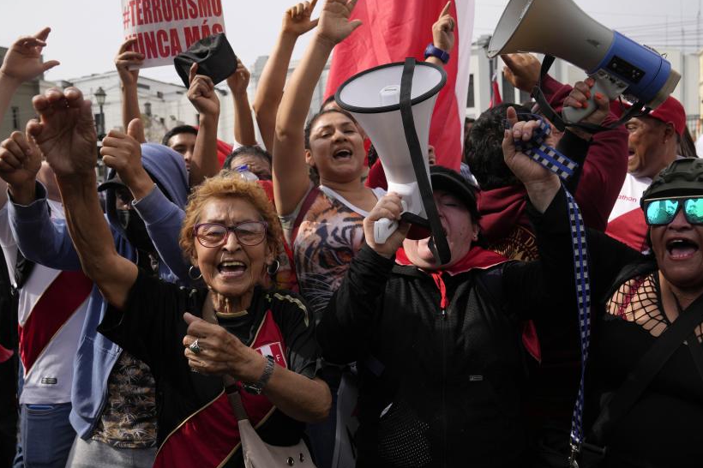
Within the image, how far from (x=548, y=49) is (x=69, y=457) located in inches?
88.1

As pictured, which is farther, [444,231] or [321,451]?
[321,451]

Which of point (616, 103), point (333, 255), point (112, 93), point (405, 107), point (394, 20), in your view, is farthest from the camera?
point (112, 93)

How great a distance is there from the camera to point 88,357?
8.17ft

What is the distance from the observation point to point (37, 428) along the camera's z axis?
2707 millimetres

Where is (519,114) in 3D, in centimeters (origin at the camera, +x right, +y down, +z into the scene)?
(59, -42, 230)

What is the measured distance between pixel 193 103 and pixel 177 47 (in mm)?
1375

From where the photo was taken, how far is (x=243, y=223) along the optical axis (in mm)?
2181

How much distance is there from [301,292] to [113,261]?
80 cm

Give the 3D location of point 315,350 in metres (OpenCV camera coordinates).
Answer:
(-0.12, 0.37, 2.09)

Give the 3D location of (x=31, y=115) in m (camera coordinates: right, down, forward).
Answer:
(-21.84, -8.10, 44.67)

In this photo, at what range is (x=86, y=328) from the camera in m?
2.50

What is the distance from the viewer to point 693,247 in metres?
2.04

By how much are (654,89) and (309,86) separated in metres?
1.23

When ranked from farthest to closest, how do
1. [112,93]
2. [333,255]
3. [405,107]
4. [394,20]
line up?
[112,93] → [394,20] → [333,255] → [405,107]

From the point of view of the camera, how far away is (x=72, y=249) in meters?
2.46

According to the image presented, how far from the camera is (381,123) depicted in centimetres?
193

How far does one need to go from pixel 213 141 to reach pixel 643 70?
74.1 inches

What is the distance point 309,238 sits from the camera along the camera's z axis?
101 inches

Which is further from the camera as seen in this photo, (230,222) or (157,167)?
(157,167)

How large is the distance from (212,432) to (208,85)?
1.80 meters

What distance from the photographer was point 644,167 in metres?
3.41
